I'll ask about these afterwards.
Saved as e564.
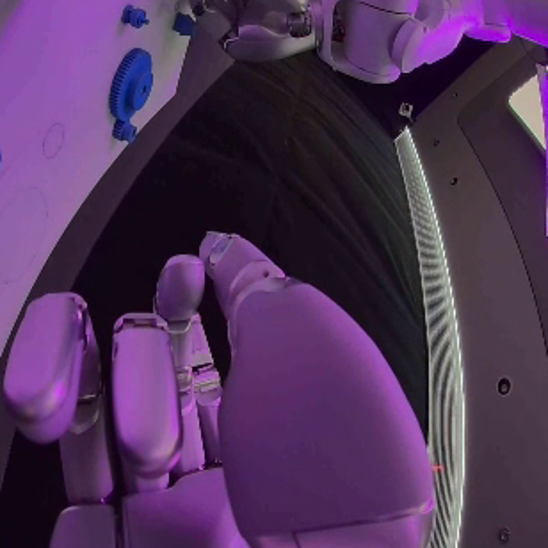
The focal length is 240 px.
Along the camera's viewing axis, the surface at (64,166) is 0.15m out.
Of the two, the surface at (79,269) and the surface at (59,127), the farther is the surface at (79,269).
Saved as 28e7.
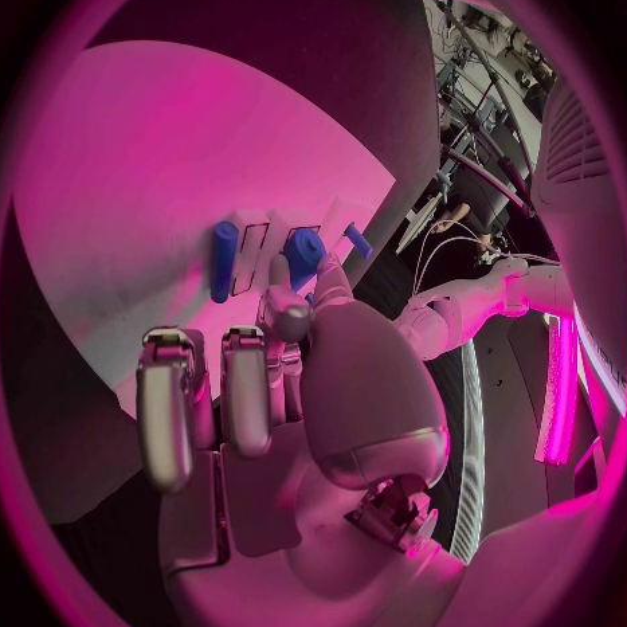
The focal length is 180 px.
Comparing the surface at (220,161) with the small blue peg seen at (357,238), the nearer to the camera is the surface at (220,161).
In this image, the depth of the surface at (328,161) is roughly 0.12m.
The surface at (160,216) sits 0.06m from the camera.
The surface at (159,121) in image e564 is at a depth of 0.36m.
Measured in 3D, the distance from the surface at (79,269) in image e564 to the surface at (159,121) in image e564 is 0.24m.
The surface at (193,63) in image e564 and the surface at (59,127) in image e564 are 0.32m apart.
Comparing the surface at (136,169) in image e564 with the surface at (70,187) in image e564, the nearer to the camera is the surface at (70,187) in image e564.
